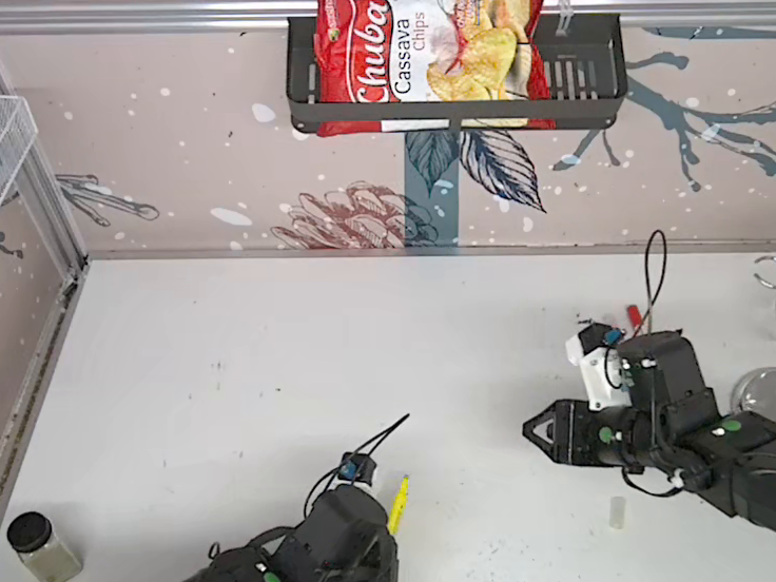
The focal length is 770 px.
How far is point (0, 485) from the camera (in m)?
1.031
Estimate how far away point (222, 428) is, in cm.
104.2
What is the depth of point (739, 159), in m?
1.152
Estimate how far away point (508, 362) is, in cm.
109.5
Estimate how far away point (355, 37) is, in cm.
89.0
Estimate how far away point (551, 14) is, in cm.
91.4
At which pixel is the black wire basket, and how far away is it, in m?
(589, 66), 0.963 m
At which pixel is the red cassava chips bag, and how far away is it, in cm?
(391, 54), 89.9 cm
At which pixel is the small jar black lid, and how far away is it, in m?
(31, 531), 0.844 m
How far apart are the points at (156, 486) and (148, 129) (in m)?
0.503
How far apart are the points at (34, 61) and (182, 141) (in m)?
0.215
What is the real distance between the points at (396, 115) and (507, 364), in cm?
39.5
